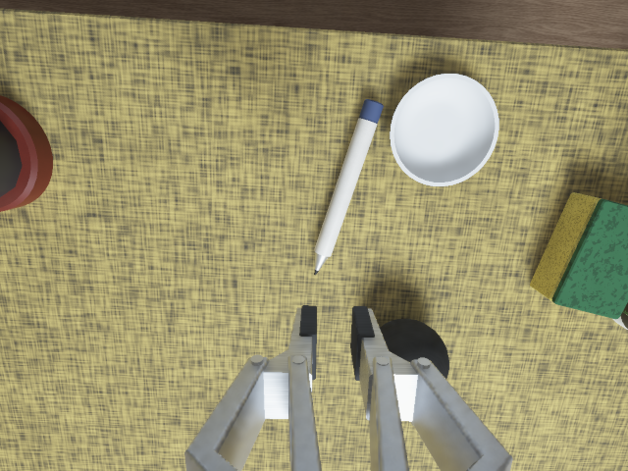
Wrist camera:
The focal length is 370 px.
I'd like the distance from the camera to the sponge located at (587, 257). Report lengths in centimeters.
27.9 centimeters

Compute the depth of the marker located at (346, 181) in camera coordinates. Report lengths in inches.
11.2 inches

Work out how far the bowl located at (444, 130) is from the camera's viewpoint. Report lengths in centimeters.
28.6 centimeters

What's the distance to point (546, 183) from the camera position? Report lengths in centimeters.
30.2 centimeters

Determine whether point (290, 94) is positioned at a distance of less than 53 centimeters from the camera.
Yes

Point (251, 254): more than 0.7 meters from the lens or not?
No

